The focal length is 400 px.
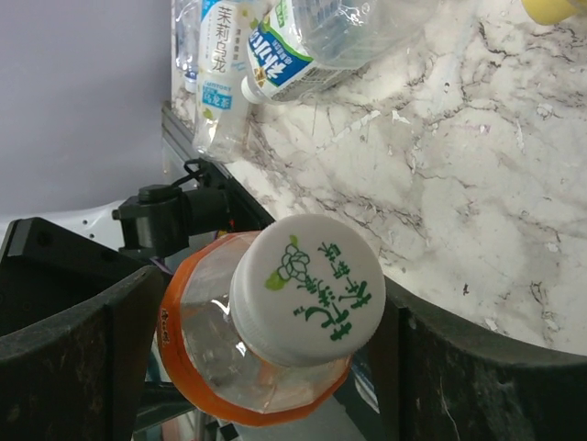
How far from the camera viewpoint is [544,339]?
0.238m

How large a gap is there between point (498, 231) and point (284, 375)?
196 mm

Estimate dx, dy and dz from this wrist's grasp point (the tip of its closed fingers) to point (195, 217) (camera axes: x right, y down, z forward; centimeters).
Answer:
(-11.3, -2.4, 36.2)

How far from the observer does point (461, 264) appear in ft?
0.897

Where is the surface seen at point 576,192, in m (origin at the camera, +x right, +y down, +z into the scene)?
(0.145, -0.014, 0.210)

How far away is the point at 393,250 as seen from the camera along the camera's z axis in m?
0.324

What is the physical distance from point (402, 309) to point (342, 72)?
0.232 metres

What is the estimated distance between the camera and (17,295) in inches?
7.26

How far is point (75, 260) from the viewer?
0.197 meters

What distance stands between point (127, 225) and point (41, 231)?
0.281 metres

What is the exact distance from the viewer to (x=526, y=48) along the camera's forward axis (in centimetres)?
21.5

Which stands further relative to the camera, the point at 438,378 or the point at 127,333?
the point at 127,333

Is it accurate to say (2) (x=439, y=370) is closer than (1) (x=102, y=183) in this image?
Yes

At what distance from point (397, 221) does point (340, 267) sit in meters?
0.242

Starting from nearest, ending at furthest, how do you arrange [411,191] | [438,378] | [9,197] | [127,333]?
[438,378], [127,333], [411,191], [9,197]

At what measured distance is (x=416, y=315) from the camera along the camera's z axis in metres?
0.095

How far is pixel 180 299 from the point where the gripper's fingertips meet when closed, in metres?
0.039

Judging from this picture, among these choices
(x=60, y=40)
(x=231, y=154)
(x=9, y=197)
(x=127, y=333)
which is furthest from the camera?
(x=9, y=197)

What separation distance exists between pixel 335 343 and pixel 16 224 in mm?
187

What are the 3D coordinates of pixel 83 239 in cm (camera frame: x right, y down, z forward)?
(-11.1, 1.0, 20.4)

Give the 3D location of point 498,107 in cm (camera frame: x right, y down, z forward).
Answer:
(11.7, -6.5, 23.3)

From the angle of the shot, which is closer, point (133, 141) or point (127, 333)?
point (127, 333)

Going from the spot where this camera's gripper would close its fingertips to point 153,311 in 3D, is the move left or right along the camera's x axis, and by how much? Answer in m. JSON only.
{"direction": "left", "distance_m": 0.034}

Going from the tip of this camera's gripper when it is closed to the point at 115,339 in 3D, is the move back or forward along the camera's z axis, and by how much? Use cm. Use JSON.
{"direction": "back", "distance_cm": 4.7}

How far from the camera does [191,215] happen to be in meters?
0.506

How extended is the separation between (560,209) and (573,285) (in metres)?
0.042

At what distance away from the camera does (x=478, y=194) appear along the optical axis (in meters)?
0.254
